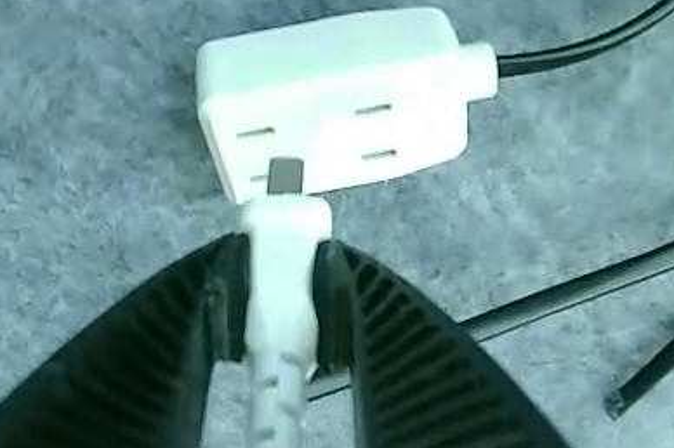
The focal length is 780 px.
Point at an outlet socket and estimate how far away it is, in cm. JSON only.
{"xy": [336, 105], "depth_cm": 14.2}
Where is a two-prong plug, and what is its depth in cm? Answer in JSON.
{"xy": [280, 313], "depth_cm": 11.9}
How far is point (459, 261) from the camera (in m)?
0.178
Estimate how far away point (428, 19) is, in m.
0.149
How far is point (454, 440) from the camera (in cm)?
8.6
